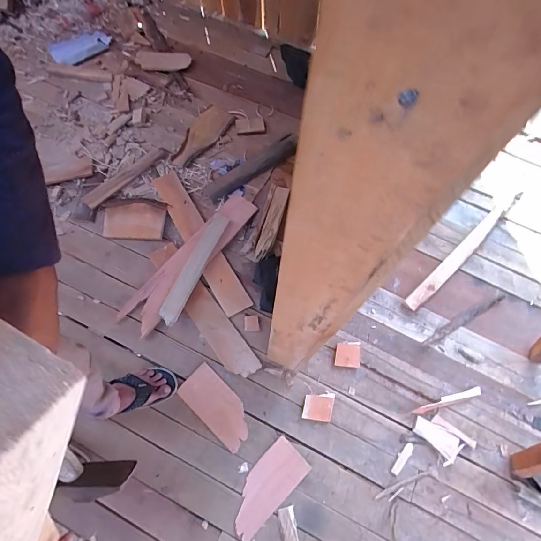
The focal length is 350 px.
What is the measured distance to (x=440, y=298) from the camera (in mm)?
1164

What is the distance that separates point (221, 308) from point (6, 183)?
868 mm

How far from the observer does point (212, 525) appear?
894mm

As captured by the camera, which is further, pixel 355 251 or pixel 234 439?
pixel 234 439

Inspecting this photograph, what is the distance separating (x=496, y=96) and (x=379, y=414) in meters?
1.033

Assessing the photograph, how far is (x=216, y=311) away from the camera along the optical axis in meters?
1.107

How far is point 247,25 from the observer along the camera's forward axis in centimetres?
169.1

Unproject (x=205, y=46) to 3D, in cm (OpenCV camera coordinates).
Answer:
(-32.4, -112.0, 172.3)

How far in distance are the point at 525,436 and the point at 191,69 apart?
196.9 centimetres

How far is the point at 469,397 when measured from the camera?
1.041m

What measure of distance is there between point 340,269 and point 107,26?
2117mm

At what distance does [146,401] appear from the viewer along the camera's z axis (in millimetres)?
995

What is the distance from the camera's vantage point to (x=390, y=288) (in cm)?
116.4

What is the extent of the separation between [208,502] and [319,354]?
1.634 ft

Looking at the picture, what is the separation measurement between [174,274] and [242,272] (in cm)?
22.7

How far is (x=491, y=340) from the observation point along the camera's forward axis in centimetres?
112.7

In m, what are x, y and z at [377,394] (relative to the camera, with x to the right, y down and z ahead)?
(0.322, 0.373, 1.038)

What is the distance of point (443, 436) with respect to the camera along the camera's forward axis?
992mm

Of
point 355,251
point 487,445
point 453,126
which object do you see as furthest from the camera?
point 487,445

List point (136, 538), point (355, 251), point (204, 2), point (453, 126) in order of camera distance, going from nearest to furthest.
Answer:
point (453, 126)
point (355, 251)
point (136, 538)
point (204, 2)

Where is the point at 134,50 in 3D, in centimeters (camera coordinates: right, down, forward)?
(-64.0, -103.6, 162.7)

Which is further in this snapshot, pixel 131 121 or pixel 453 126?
pixel 131 121

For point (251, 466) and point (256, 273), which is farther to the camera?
point (256, 273)
